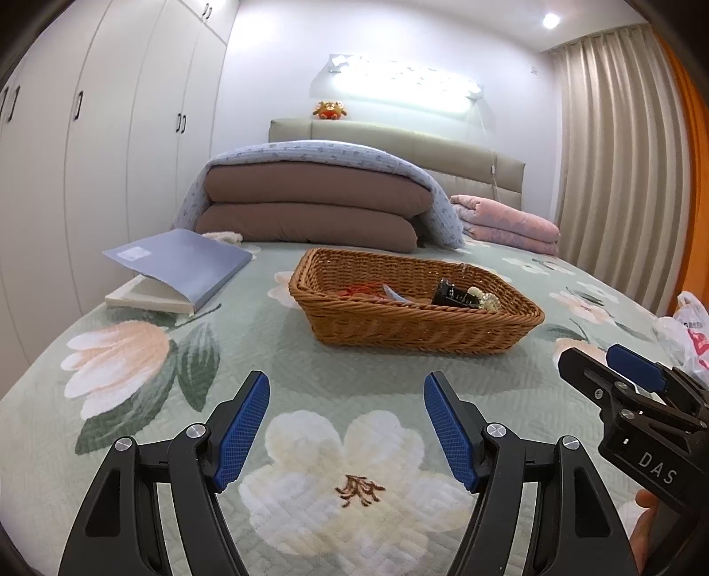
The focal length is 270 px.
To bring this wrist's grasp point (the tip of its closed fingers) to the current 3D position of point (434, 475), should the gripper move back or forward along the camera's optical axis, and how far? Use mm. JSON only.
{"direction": "forward", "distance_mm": 20}

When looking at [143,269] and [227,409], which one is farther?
[143,269]

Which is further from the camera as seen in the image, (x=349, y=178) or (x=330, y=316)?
(x=349, y=178)

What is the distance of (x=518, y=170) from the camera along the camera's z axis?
1.627 m

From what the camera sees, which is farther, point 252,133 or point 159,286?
point 252,133

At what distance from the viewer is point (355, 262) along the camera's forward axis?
15.78 inches

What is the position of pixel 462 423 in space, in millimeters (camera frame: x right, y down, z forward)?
(38, 40, 80)

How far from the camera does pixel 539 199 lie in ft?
6.014

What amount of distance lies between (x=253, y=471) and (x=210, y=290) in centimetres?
28.4

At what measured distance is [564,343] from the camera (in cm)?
32.5

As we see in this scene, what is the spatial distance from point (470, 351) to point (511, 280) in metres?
0.438

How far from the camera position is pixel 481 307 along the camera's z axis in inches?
11.56

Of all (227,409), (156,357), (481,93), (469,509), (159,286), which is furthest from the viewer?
(481,93)

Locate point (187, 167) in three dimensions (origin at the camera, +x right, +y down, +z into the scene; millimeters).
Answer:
(-1065, -894, 1408)

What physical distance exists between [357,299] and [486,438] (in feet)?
0.580

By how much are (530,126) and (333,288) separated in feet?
8.064

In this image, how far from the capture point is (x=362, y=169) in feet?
2.220

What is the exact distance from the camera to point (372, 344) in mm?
282

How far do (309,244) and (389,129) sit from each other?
1.358m

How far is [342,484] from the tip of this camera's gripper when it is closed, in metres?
0.077

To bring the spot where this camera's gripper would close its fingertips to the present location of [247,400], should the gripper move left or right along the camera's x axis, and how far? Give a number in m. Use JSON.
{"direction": "left", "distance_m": 0.037}

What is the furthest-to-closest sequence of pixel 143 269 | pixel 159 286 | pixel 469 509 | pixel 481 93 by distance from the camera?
1. pixel 481 93
2. pixel 159 286
3. pixel 143 269
4. pixel 469 509

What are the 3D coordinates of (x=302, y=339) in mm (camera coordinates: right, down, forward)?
(-50, 39, 290)

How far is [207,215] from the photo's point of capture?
652 millimetres

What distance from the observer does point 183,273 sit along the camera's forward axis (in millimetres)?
342

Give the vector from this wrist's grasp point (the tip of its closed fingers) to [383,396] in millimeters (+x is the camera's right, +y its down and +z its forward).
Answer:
(29, 43, 90)

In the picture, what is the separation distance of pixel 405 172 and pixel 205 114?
5.624 ft
